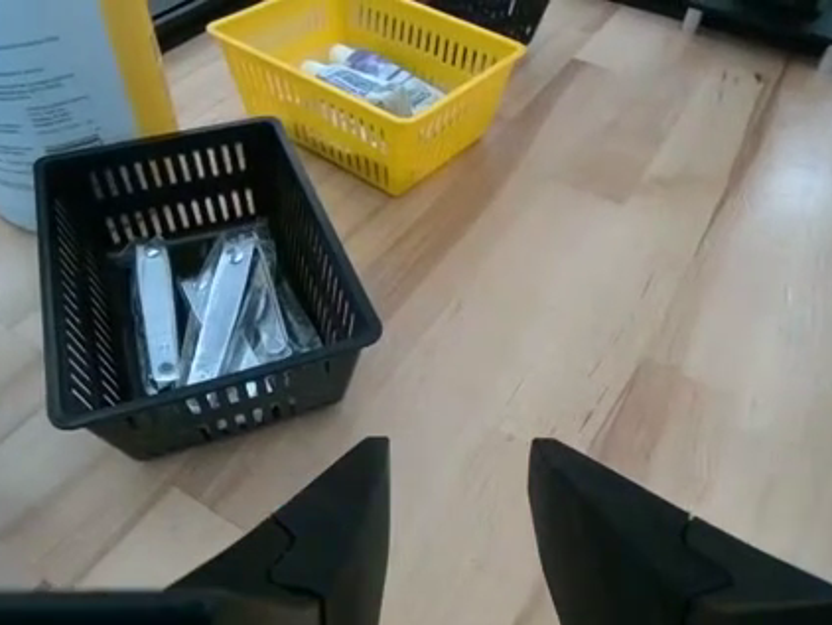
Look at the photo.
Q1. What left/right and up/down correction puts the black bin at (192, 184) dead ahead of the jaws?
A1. 11.6 cm to the left, 3.0 cm up

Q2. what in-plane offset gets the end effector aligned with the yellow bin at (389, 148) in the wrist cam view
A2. 1.9 cm to the left, 4.6 cm up

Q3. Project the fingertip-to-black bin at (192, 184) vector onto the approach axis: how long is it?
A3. 22.8 cm

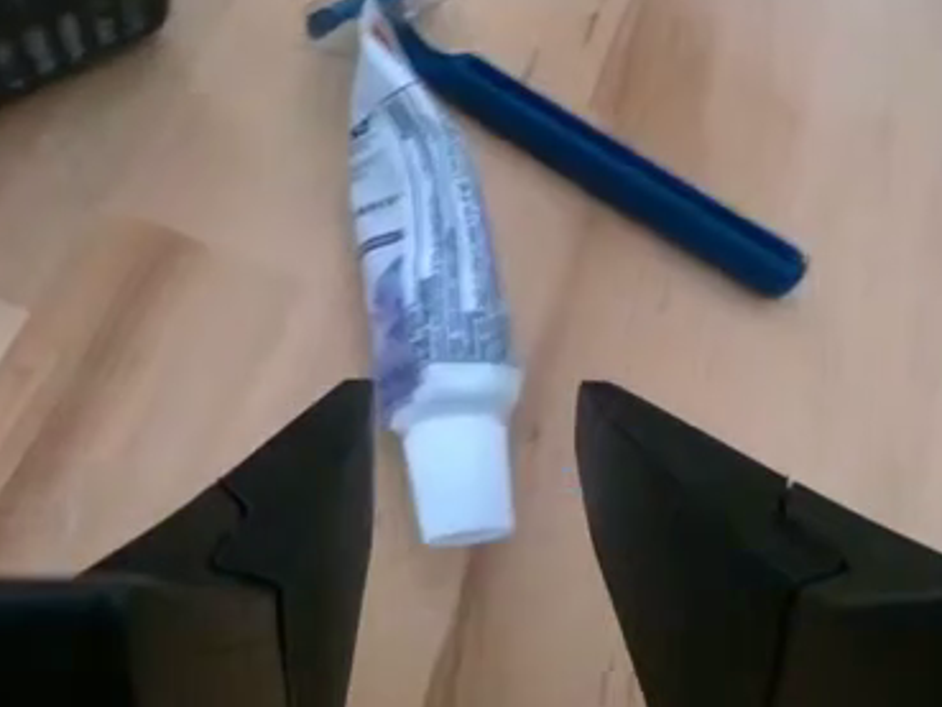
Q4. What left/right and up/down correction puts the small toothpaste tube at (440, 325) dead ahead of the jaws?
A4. 0.4 cm to the left, 0.1 cm up

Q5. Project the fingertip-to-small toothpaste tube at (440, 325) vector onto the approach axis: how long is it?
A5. 3.1 cm

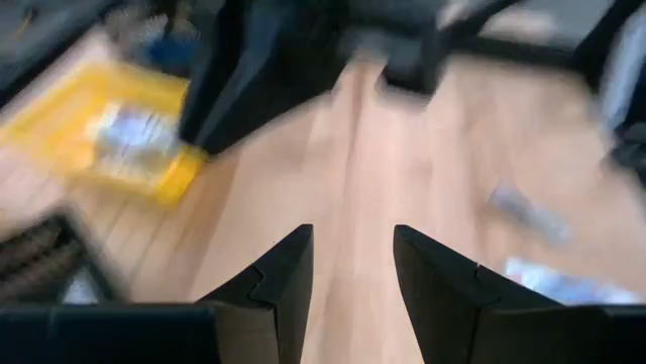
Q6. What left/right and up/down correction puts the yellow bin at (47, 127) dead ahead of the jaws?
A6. 26.7 cm to the left, 0.3 cm up

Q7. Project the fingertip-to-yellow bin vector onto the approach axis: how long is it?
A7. 20.1 cm

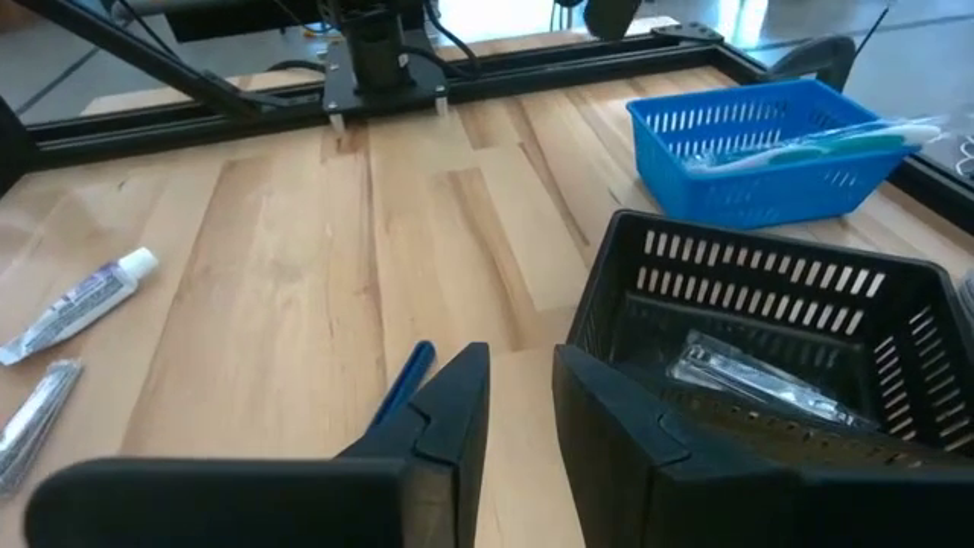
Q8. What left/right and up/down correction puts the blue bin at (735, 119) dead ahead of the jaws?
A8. 19.5 cm to the right, 3.6 cm up

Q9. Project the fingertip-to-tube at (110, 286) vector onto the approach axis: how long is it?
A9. 20.0 cm

